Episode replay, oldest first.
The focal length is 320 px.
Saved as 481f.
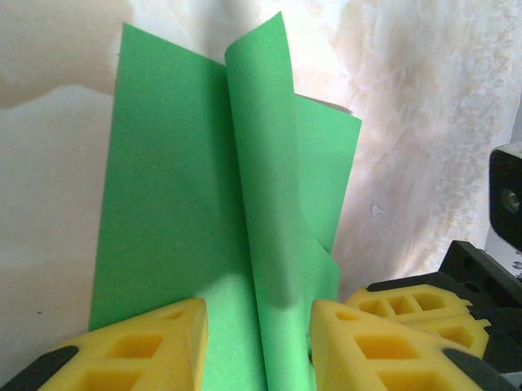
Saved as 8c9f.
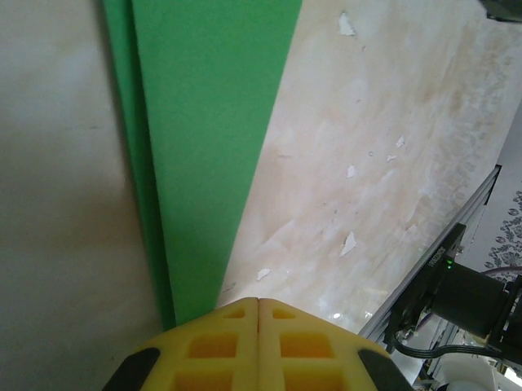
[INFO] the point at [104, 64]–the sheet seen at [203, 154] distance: 26 millimeters
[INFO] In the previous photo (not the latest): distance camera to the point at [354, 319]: 77 millimeters
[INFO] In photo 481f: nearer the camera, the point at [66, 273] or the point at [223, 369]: The point at [66, 273]
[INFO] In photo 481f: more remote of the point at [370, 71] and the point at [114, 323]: The point at [370, 71]
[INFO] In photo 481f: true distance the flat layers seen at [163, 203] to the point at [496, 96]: 392 millimeters
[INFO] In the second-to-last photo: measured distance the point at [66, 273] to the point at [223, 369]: 65 millimeters
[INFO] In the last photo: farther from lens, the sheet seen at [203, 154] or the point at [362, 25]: The point at [362, 25]
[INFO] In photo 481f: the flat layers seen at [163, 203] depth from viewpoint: 80 millimeters
